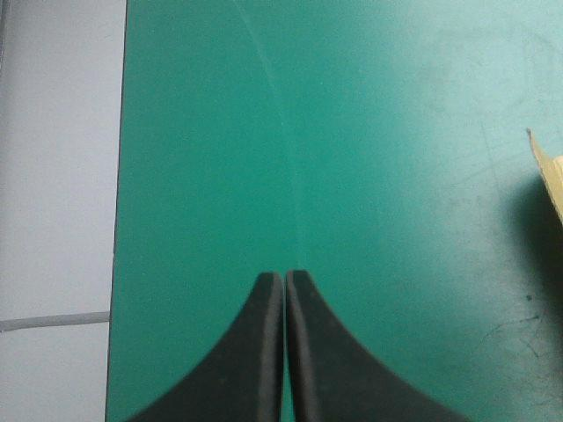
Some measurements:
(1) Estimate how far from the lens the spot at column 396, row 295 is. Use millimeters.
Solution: 319
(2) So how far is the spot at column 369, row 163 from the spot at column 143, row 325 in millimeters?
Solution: 244
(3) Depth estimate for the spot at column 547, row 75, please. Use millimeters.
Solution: 316
